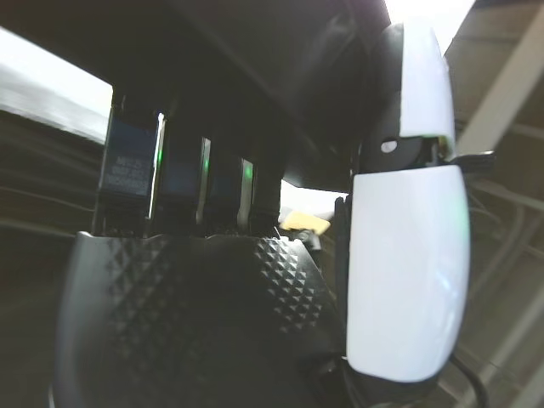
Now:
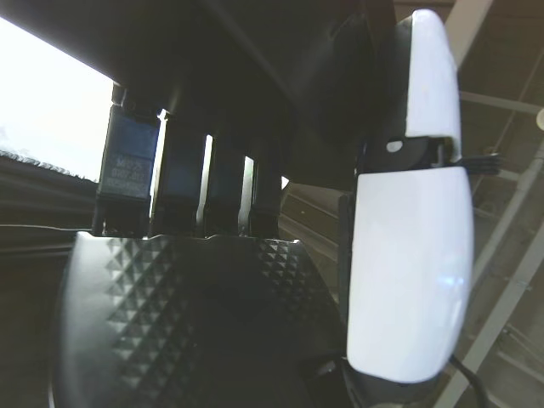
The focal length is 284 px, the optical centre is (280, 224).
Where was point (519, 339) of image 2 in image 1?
out of view
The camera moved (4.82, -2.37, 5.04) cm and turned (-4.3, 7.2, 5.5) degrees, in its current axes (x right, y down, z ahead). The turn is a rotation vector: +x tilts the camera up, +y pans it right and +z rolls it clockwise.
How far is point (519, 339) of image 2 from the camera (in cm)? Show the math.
Match in image 1: out of view, so can't triangulate
Depth by eye ≈ 190.8 cm
